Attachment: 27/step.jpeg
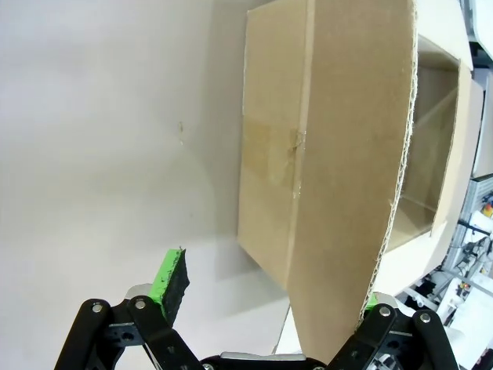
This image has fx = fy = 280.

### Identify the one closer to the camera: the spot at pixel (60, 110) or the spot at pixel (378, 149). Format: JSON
{"estimate": "spot at pixel (378, 149)"}

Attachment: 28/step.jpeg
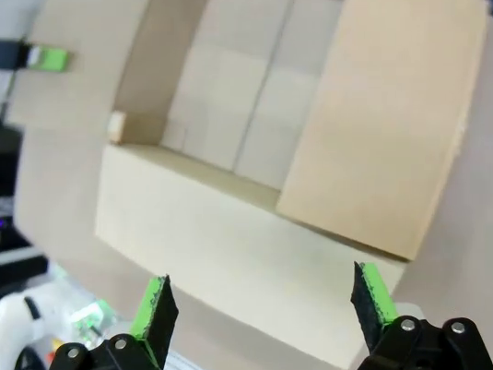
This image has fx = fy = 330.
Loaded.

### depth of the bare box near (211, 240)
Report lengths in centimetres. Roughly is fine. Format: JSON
{"estimate_cm": 32}

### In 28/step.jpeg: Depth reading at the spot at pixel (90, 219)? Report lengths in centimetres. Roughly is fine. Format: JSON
{"estimate_cm": 53}

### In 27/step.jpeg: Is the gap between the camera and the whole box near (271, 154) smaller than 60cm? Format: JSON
{"estimate": true}

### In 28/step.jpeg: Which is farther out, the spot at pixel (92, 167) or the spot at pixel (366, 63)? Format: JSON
{"estimate": "spot at pixel (92, 167)"}

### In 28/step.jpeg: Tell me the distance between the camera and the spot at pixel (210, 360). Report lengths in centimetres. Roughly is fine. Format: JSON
{"estimate_cm": 45}

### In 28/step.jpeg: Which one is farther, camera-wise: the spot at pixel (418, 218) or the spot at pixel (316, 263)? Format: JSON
{"estimate": "spot at pixel (316, 263)"}

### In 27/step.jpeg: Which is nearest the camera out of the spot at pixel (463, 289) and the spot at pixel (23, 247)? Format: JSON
{"estimate": "spot at pixel (23, 247)"}

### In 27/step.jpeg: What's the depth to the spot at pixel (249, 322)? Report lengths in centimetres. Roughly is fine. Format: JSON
{"estimate_cm": 39}

